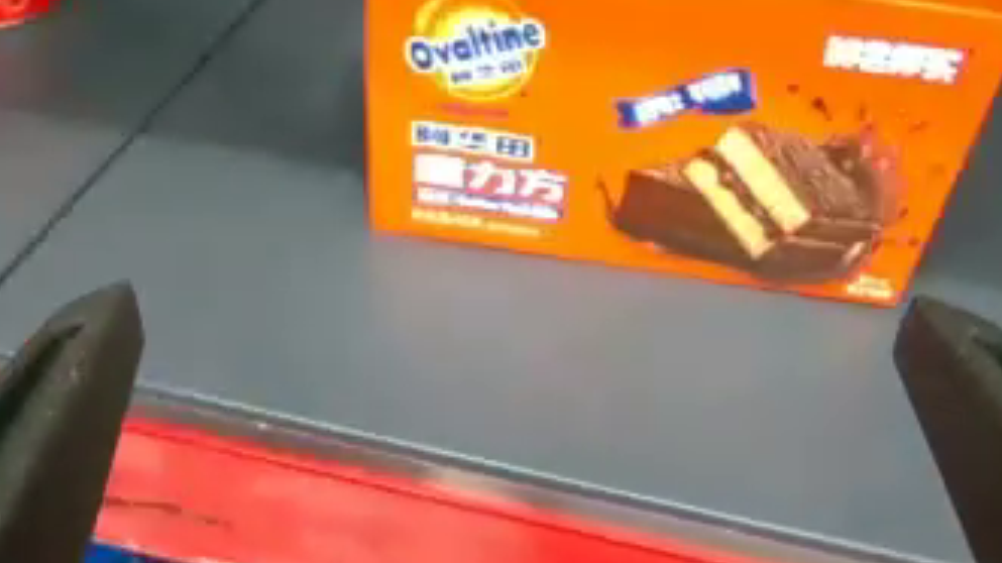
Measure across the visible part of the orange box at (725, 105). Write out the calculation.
True size ≈ 18.6 cm
Edges: (368, 65), (975, 134)
Size in pixels = √((975 − 368)² + (134 − 65)²) = 611 px
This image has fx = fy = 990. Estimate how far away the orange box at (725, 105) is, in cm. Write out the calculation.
Distance = focal length × true size ÷ size in pixels = 990 × 18.6 ÷ 611 = 30.1 cm
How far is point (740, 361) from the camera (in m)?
0.312
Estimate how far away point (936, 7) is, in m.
0.272
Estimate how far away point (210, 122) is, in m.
0.389
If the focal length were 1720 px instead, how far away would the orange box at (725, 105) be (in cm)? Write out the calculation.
Distance = focal length × true size ÷ size in pixels = 1720 × 18.6 ÷ 611 = 52.4 cm
